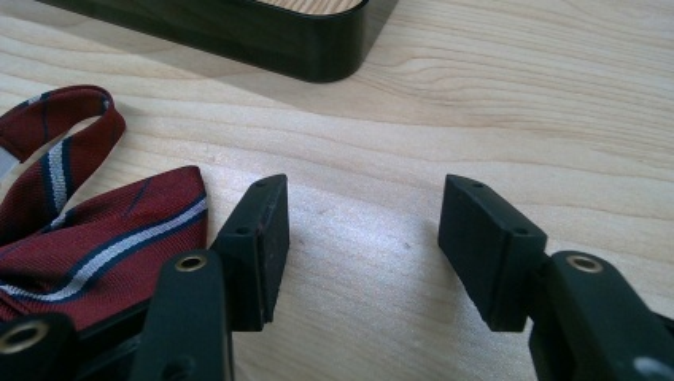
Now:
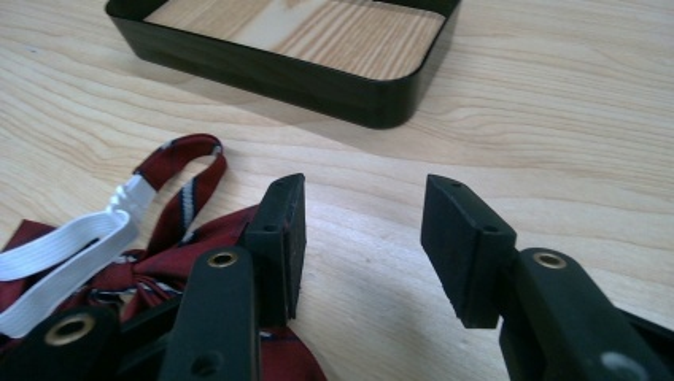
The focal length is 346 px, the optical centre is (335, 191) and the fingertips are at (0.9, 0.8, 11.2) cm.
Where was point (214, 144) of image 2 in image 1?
[103, 98]
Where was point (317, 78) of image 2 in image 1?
[247, 22]
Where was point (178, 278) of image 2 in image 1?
[42, 278]
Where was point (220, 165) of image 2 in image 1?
[114, 127]
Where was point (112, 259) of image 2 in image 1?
out of view
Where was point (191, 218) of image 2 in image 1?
[65, 194]
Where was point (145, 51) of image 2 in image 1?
out of view
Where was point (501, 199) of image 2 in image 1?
[461, 163]
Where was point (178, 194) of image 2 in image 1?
[42, 162]
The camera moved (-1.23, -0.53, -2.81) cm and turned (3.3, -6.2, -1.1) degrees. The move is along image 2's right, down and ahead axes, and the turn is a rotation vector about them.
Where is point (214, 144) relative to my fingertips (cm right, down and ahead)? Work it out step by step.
In image 1: (103, 98)
Lens distortion: small
Corrected for the turn = (103, 98) rotated by (-3.3, 6.2, 1.1) degrees = (158, 120)
Shift in x = 158 - 214 = -56 px
Pixels from centre = 158 - 335 = -177 px
Depth = (focal length * move right - pixels from centre * move ahead) / shift = (346 * (-1.23) - (-177) * (-2.81)) / (-56) = (-425.58 - 497.37) / (-56) = -922.95 / (-56) = 16.5 cm
Right of the camera = (x - centre x) * depth / focal length = (214 - 335) * 16.5 / 346 = -5.8 cm
Down from the camera = (y - centre y) * depth / focal length = (144 - 191) * 16.5 / 346 = -2.2 cm
Offset = (right, down, depth) - fingertips = (-5.8, -2.2, 16.5) - (0.9, 0.8, 11.2) = (-6.7, -3.0, 5.3) cm
Between the fingers? no
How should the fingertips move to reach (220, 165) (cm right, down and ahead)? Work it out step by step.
In image 1: (114, 127)
Lens distortion: small
Corrected for the turn = (114, 127) rotated by (-3.3, 6.2, 1.1) degrees = (166, 147)
Shift in x = 166 - 220 = -54 px
Pixels from centre = 166 - 335 = -169 px
Depth = (focal length * move right - pixels from centre * move ahead) / shift = (346 * (-1.23) - (-169) * (-2.81)) / (-54) = (-425.58 - 474.89) / (-54) = -900.47 / (-54) = 16.7 cm
Right of the camera = (x - centre x) * depth / focal length = (220 - 335) * 16.7 / 346 = -5.6 cm
Down from the camera = (y - centre y) * depth / focal length = (165 - 191) * 16.7 / 346 = -1.3 cm
Offset = (right, down, depth) - fingertips = (-5.6, -1.3, 16.7) - (0.9, 0.8, 11.2) = (-6.5, -2.1, 5.5) cm
Between the fingers? no
